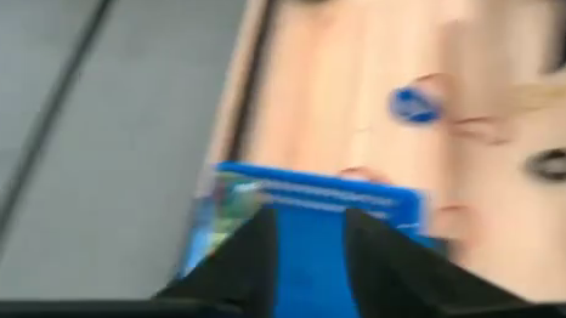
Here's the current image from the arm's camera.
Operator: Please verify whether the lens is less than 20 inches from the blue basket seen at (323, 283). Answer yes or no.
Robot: Yes.
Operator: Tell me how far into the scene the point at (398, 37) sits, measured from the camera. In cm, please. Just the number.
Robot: 56.5
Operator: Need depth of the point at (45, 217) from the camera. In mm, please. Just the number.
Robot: 1404
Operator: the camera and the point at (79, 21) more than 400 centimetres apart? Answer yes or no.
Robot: No.
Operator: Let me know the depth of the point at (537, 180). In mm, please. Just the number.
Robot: 467
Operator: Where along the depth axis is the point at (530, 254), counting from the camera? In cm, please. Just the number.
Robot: 43.4
